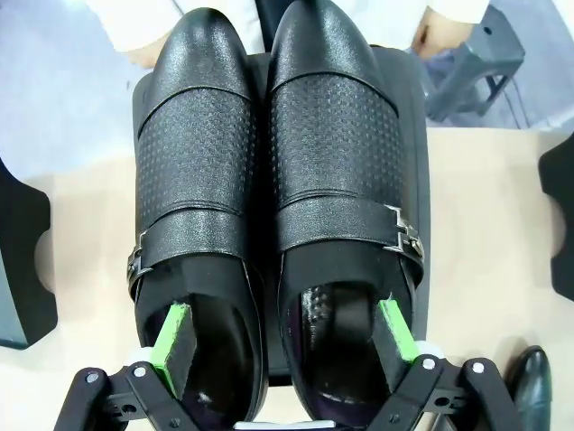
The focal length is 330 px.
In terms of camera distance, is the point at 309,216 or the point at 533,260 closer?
the point at 309,216

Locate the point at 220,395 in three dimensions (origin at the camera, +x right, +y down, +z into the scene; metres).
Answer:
(-0.031, 0.085, 0.136)

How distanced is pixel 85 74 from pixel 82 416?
1392mm

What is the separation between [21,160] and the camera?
101.7 centimetres

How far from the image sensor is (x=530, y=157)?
0.32 meters

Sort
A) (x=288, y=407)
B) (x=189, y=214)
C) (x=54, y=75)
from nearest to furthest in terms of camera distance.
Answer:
(x=189, y=214) → (x=288, y=407) → (x=54, y=75)

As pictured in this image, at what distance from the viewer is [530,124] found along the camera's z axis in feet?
3.50

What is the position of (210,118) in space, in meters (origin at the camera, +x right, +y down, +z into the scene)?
(-0.038, -0.048, 0.155)

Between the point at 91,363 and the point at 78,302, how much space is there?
0.07 metres

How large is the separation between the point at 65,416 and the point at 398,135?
19.5 centimetres

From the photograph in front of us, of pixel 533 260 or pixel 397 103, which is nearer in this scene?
pixel 397 103

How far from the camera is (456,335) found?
294 mm

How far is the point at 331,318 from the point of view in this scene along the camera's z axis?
0.14 m

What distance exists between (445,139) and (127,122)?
102.8 cm

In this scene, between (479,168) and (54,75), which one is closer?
(479,168)

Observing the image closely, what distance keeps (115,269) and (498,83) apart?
1339 mm

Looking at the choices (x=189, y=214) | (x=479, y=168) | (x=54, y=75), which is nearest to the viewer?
(x=189, y=214)

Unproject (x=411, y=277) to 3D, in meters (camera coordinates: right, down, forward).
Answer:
(0.058, 0.029, 0.144)

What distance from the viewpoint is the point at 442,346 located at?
0.29 meters

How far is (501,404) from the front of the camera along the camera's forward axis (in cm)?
7.0

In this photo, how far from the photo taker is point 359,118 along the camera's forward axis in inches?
6.20

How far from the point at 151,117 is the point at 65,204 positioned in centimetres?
25.3

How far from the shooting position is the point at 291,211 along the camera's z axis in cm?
14.4
